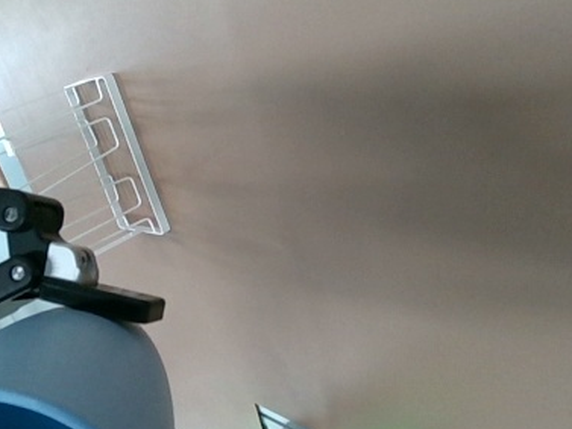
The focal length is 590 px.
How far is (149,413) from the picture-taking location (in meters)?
0.14

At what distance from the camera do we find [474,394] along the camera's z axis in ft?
1.77

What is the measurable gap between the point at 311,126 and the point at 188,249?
12.94 inches

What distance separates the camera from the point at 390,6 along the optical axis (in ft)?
1.42

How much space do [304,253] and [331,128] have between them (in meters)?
0.16

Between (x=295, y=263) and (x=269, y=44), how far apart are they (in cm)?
23.3

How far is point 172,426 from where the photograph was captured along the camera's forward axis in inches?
6.29

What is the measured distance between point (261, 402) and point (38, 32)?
63.2 centimetres

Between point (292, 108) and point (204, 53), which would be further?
point (204, 53)

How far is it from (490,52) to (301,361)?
0.45m

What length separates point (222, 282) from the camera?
0.77 meters

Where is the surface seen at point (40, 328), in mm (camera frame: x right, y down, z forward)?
(-69, 32, 157)

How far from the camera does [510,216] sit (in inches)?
17.27

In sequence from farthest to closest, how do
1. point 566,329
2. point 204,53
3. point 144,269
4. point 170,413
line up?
point 144,269
point 204,53
point 566,329
point 170,413

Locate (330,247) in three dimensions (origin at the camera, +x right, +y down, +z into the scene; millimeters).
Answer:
(42, 34, 591)

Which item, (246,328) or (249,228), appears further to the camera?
(246,328)

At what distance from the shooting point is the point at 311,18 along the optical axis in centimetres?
48.6

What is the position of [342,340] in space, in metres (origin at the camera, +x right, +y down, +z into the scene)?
(0.060, 0.138, 0.645)

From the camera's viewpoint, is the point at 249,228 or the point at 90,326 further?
the point at 249,228

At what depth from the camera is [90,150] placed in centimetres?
84.7

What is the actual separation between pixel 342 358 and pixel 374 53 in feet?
1.13

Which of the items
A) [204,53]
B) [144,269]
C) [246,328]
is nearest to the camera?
[204,53]

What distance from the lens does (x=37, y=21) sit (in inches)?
32.42
